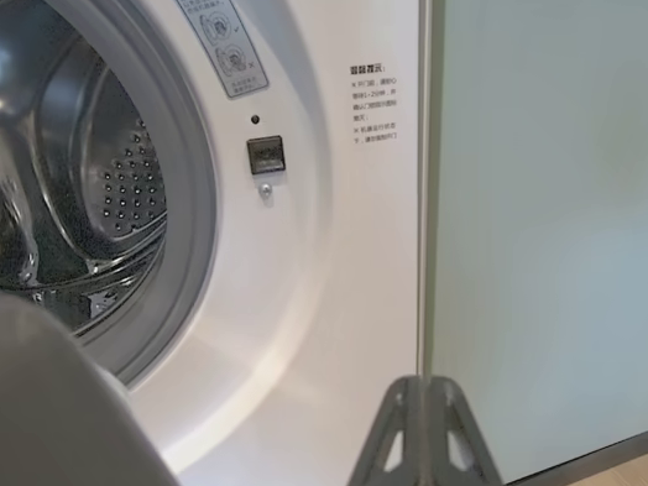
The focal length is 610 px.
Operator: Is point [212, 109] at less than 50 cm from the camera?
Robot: Yes
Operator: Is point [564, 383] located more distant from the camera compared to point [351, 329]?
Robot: Yes
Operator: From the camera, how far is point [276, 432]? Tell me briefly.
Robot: Looks like 47.8 cm.
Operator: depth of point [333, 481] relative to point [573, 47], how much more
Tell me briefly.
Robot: 13.0 cm more distance.
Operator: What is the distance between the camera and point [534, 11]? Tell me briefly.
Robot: Roughly 37.7 cm from the viewpoint.
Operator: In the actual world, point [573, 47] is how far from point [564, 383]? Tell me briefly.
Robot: Best guess: 32.8 cm.
